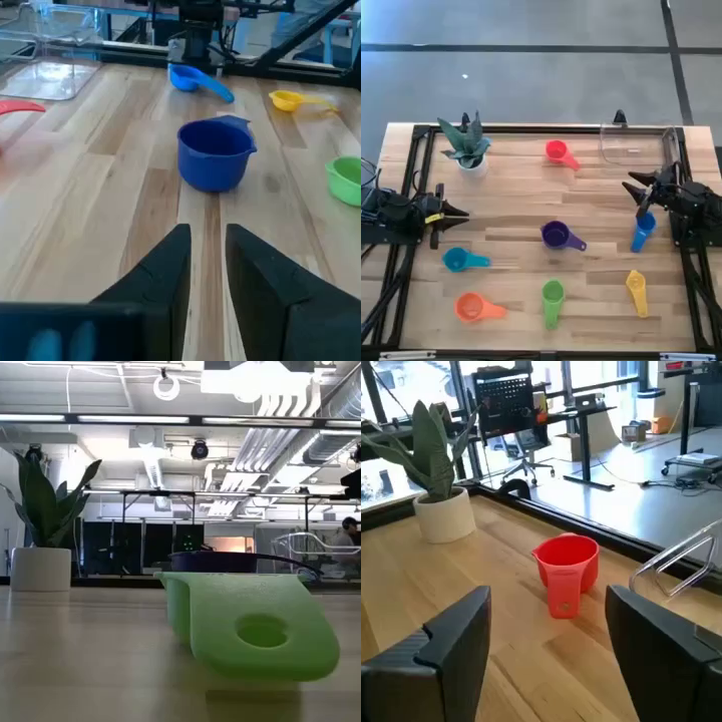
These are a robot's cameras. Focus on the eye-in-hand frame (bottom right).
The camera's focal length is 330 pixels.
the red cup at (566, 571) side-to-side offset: Right: 4 centimetres.
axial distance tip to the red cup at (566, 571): 22 centimetres.
